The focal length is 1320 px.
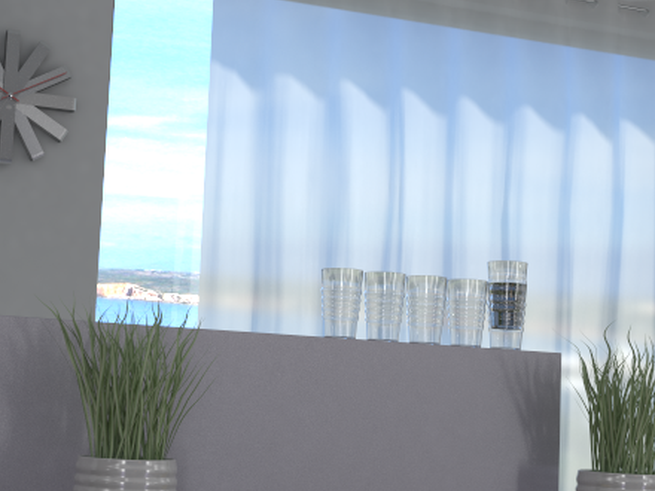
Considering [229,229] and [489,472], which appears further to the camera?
[229,229]

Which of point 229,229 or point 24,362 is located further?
point 229,229

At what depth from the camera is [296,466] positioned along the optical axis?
214cm

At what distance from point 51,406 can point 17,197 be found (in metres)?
2.99

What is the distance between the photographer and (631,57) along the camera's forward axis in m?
6.17

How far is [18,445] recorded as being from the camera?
77.2 inches

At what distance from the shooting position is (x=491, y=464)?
89.8 inches

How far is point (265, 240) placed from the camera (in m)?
5.32

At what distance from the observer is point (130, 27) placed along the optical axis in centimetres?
539

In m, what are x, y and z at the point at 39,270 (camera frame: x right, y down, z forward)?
(-1.07, 0.09, 4.87)

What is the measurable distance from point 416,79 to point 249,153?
2.85 ft

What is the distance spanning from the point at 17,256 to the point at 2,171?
1.05ft

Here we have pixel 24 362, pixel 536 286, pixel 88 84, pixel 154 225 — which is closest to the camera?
pixel 24 362

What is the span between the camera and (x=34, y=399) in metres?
1.98

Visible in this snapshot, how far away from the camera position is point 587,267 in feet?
19.4

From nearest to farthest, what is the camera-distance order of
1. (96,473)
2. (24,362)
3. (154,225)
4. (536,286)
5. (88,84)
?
(96,473) → (24,362) → (88,84) → (154,225) → (536,286)

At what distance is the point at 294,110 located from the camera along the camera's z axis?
17.9 ft

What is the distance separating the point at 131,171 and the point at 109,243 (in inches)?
12.2

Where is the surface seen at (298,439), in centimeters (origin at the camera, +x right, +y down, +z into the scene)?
(-5, 32, 214)

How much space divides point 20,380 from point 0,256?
294 centimetres

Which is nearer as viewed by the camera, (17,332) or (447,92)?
(17,332)

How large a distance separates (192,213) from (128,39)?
76cm

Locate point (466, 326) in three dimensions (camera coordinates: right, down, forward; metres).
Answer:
(0.24, 0.14, 2.31)
